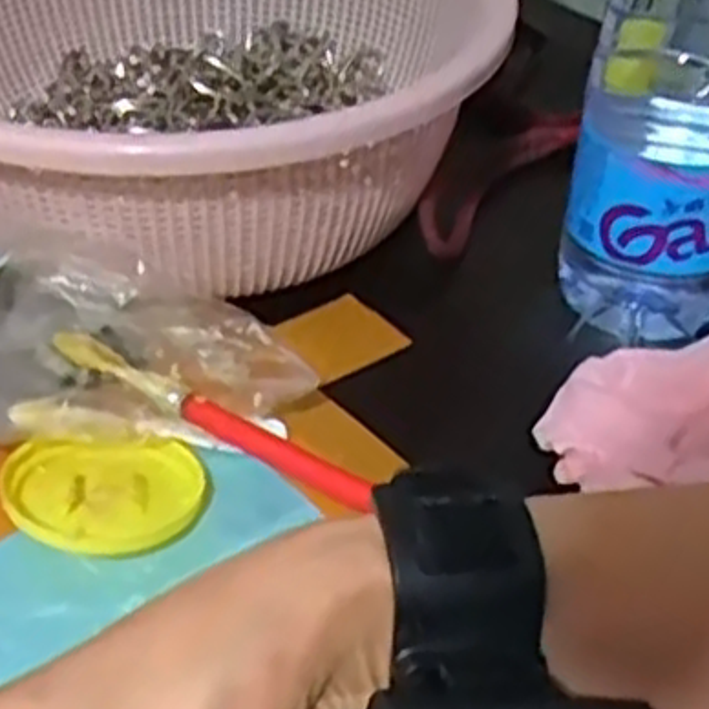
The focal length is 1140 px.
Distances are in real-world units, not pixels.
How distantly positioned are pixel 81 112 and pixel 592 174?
25.5 cm

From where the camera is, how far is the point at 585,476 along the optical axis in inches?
15.38

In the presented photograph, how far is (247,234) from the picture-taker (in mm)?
437

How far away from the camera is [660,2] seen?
407 millimetres

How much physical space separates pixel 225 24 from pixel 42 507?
1.121 feet

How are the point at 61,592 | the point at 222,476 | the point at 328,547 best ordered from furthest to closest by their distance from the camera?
the point at 222,476 > the point at 61,592 > the point at 328,547

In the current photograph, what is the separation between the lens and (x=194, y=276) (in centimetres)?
44.2

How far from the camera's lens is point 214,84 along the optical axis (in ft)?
1.912

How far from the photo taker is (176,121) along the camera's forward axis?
0.561 metres

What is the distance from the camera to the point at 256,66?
0.604m

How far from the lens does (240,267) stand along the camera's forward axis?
1.477 ft

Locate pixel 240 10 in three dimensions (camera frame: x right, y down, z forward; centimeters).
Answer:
(-6.2, -18.6, 62.3)

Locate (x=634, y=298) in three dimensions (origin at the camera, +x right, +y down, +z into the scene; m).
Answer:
(0.114, -0.023, 0.468)

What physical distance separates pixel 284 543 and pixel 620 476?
0.160m

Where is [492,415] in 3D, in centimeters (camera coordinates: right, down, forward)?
(6.8, 3.0, 55.9)

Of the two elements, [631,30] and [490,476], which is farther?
[490,476]

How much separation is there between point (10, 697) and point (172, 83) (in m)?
0.410

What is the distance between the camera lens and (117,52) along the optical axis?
24.34 inches

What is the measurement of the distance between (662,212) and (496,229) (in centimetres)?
16.4

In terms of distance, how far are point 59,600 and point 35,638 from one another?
0.016 m

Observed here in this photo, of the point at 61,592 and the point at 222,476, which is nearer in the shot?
the point at 61,592

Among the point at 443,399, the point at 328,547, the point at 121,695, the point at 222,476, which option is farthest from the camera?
the point at 443,399

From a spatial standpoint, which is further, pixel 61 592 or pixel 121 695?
pixel 61 592
